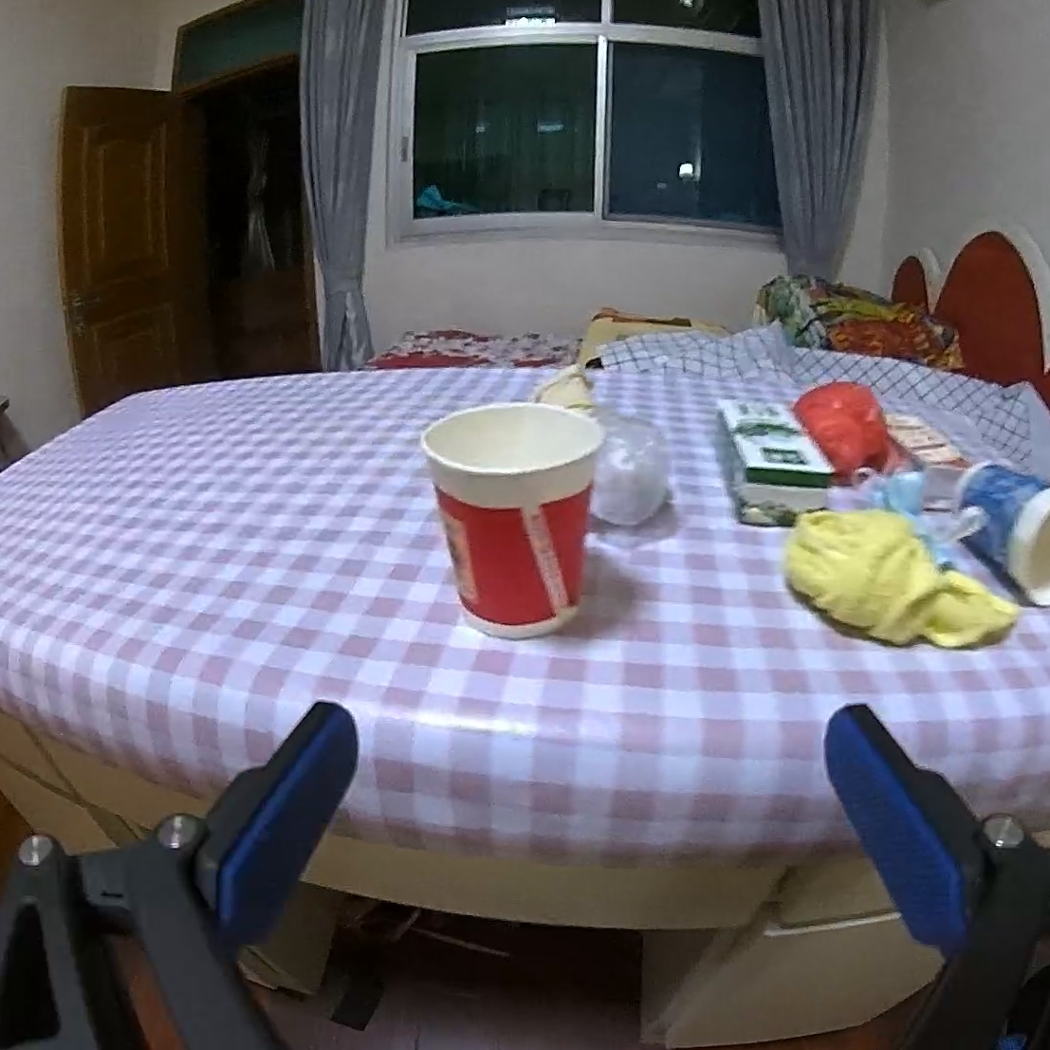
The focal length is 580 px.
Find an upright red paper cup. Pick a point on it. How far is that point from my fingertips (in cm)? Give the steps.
Where the fingertips would meet: at (584, 694), depth: about 13.1 cm
Upright red paper cup: at (514, 530), depth: about 19.9 cm
Forward = object depth - fingertip depth = 19.9 - 13.1 = 6.8 cm
Right of the fingertips: about -2.4 cm
Down from the fingertips: about -3.9 cm
Distance = sqrt(forward^2 + right^2 + down^2) = sqrt(6.8^2 + (-2.4)^2 + (-3.9)^2) = 8.2 cm
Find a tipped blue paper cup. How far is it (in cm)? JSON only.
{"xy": [1029, 530], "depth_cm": 22.9}
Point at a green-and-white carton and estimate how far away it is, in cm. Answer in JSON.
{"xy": [768, 464], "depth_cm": 30.3}
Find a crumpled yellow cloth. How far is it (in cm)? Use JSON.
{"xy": [887, 578], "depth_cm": 21.8}
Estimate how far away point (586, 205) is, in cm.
203.5
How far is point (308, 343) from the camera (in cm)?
235.7
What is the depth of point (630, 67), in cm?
174.1
